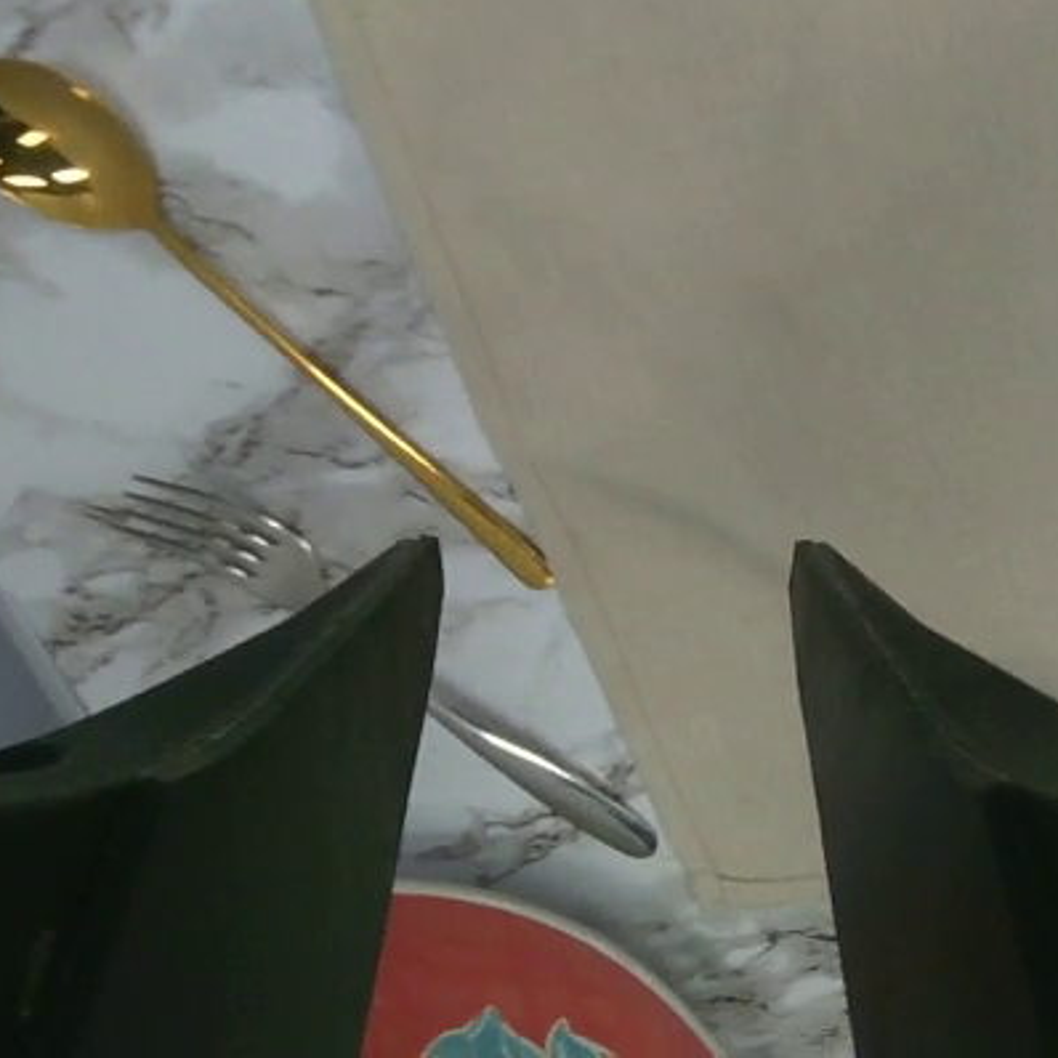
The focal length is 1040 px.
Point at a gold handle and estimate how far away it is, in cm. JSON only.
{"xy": [506, 540], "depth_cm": 30.7}
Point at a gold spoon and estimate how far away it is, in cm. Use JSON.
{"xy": [41, 134], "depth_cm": 27.3}
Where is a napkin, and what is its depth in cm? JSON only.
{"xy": [966, 182], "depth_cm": 26.4}
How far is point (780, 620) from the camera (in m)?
0.304
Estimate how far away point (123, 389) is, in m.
0.314
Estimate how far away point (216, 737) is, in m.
0.079
